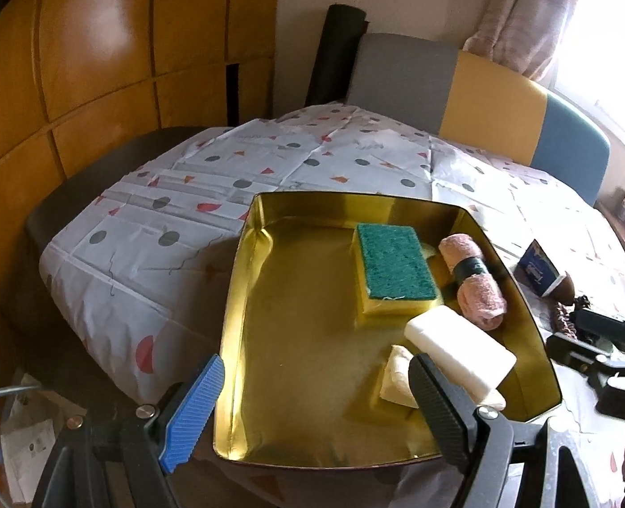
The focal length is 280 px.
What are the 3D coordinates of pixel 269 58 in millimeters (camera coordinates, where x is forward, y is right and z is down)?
(1149, -220, -1021)

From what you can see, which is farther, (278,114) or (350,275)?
(278,114)

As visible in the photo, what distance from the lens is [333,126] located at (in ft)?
2.206

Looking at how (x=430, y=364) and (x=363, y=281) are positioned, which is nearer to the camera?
(x=430, y=364)

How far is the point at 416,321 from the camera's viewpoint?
22.2cm

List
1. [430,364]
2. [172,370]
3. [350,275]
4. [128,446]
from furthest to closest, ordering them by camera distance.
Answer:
1. [350,275]
2. [172,370]
3. [430,364]
4. [128,446]

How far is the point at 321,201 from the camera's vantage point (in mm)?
328

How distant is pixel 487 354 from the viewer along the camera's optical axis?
18.3 cm

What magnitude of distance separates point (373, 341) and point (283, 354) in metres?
0.082

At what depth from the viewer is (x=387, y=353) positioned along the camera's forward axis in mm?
228

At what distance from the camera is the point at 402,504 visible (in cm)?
13.1

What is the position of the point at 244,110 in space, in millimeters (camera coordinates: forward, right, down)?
(1133, -318, -678)

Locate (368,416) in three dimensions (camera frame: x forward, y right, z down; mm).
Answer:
(185, 44, 127)

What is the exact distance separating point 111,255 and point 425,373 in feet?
1.230

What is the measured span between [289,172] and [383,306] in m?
0.305

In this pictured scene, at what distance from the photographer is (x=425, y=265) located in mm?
263

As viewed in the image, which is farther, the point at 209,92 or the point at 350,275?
the point at 209,92

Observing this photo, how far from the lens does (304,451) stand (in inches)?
6.39

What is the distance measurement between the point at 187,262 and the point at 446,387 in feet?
0.950

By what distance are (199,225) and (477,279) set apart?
342 millimetres

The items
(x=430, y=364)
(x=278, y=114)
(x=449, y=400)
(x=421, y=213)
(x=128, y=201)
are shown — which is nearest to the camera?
(x=449, y=400)

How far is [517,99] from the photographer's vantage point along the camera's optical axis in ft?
2.200

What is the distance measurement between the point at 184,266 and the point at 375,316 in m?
0.214
